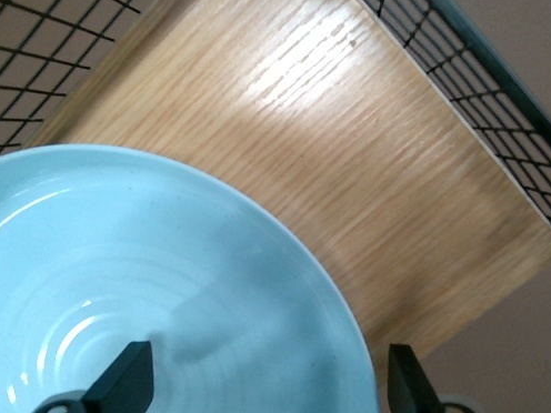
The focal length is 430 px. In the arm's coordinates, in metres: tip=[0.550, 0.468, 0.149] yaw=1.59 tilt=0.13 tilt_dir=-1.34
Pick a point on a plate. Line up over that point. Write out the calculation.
Plate: at (83, 250)
Where the gripper would land: (274, 357)
Gap right in the image ≈ -0.064 m
Gap up in the image ≈ 0.045 m
Image right, in the arm's axes = (cos(yaw), sin(yaw)) = (cos(1.59), sin(1.59)) = (-0.019, 1.000)
Image up, in the arm's axes = (-sin(yaw), cos(yaw)) = (-1.000, -0.019)
Move = gap right · image right + gap up · image up = -0.064 · (-0.019, 1.000) + 0.045 · (-1.000, -0.019) = (-0.044, -0.065) m
Target = tip + move = (0.550, 0.468) + (-0.044, -0.065) = (0.506, 0.403) m
Distance to move = √((-0.044)² + (-0.065)²) = 0.078 m
Already lined up (within 0.02 m)? 0.078 ≥ 0.02, so no
